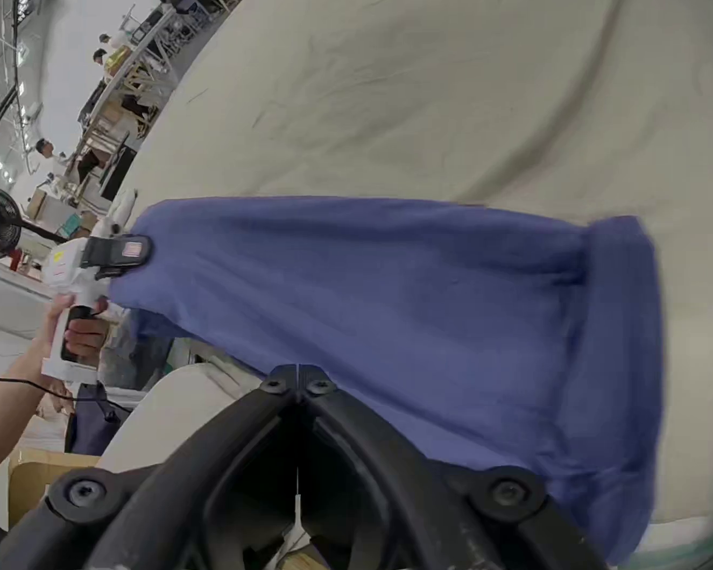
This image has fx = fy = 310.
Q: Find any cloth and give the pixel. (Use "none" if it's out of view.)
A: (393,325)
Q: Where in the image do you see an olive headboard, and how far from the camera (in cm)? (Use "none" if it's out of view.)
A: none
